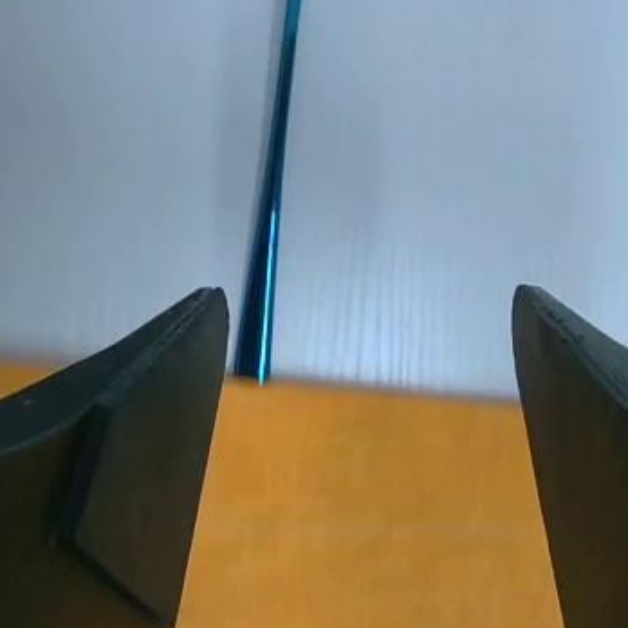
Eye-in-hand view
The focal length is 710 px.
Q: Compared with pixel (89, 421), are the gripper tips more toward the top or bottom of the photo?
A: top
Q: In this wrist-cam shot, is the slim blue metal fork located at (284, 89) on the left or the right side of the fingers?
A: left
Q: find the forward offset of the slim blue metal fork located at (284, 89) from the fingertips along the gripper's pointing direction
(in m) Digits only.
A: 0.092
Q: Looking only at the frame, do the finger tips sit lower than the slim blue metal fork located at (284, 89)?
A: yes
